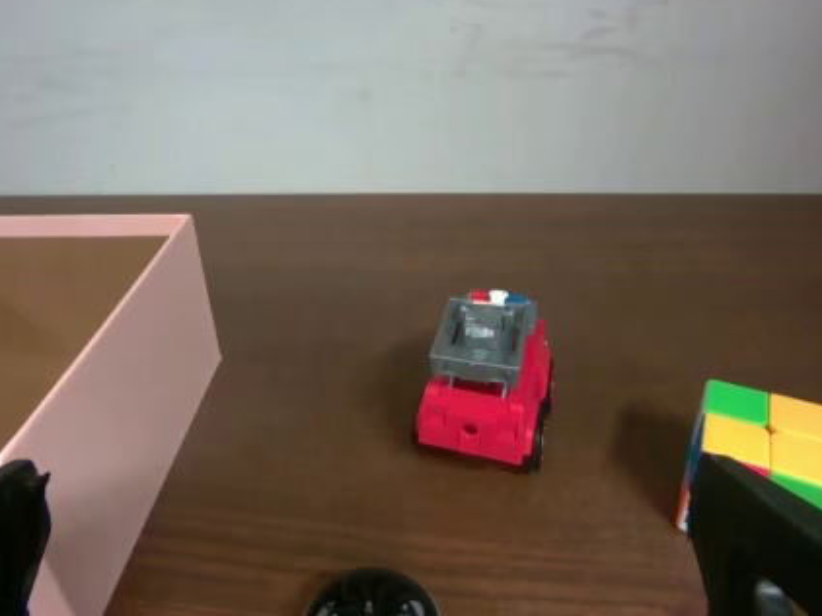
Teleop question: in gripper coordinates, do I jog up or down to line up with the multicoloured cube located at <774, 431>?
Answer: down
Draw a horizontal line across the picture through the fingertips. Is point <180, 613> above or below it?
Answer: below
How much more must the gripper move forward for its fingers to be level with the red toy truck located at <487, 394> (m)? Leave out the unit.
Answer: 0.164
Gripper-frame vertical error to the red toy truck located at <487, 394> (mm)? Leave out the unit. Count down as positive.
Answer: 102
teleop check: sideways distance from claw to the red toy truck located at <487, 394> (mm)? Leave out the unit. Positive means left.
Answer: -61
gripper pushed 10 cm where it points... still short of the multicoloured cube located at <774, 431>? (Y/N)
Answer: Y
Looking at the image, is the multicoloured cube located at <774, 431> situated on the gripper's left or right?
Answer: right
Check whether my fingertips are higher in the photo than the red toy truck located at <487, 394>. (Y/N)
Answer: N
